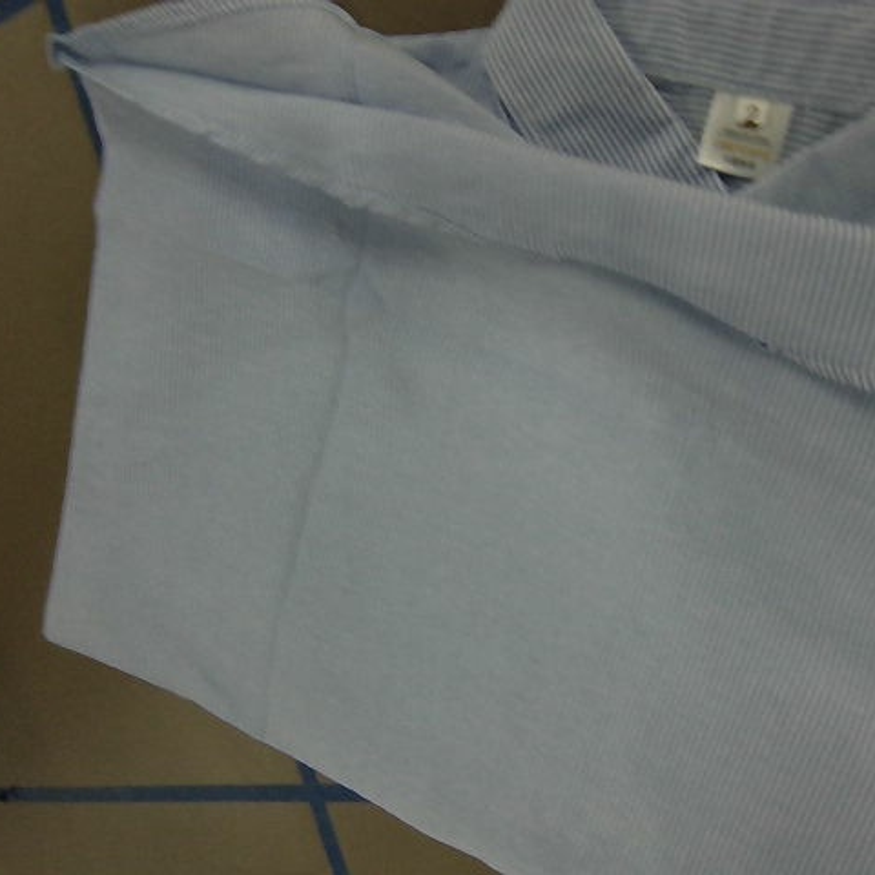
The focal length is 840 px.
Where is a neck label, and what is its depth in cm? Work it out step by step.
Pixel: (742, 132)
Opposite edges: (704, 125), (782, 145)
Size in the image = sqrt((782 - 704)^2 + (145 - 125)^2) = 81 px
True size: about 2.3 cm
Distance from the camera = focal length * true size / size in the image = 840 * 2.3 / 81 = 23.9 cm
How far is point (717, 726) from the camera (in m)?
0.28
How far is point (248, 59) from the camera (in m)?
0.28
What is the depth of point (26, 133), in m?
0.37
